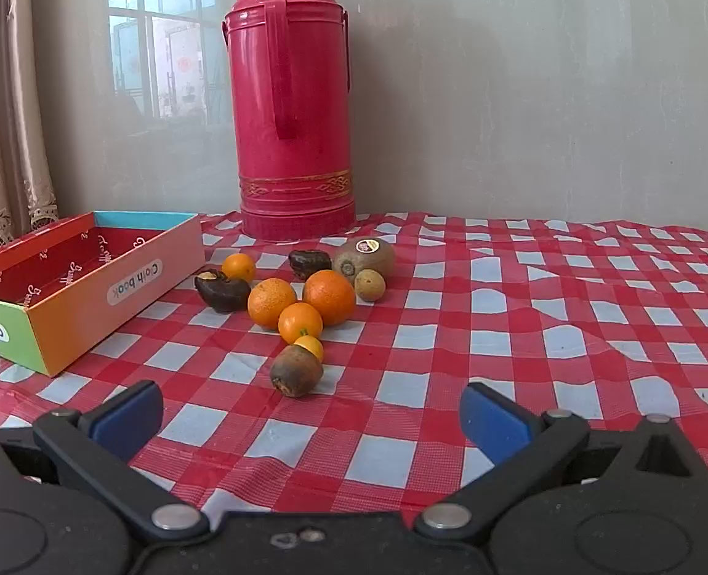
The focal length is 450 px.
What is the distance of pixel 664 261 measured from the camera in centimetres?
44.2

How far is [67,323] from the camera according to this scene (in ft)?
0.957

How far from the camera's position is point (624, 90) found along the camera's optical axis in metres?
0.516

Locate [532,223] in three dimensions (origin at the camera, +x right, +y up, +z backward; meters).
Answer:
(0.241, 0.085, -0.580)

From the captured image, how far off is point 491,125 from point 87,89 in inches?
27.52

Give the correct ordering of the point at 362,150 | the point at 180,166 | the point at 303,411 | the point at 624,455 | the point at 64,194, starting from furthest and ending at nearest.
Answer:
the point at 64,194
the point at 180,166
the point at 362,150
the point at 303,411
the point at 624,455

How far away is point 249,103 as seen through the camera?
19.27 inches

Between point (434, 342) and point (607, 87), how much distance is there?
474 mm

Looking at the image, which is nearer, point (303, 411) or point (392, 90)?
point (303, 411)

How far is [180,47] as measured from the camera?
2.045 feet

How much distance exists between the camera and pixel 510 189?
23.95 inches

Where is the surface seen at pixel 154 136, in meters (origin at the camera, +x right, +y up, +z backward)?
(-0.333, 0.255, -0.692)

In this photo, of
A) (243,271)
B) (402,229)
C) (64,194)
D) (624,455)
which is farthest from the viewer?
(64,194)

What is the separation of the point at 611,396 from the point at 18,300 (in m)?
0.536

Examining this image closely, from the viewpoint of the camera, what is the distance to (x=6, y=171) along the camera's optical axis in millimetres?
667

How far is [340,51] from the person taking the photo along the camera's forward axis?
0.494m

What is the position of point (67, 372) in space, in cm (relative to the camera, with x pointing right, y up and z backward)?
(-21.1, -6.5, -28.9)

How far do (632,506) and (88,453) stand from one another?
90 millimetres

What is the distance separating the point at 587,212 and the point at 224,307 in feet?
1.679

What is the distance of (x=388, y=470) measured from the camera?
0.704 ft

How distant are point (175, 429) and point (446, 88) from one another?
1.764 ft

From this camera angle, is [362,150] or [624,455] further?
[362,150]

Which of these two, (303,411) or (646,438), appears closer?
(646,438)
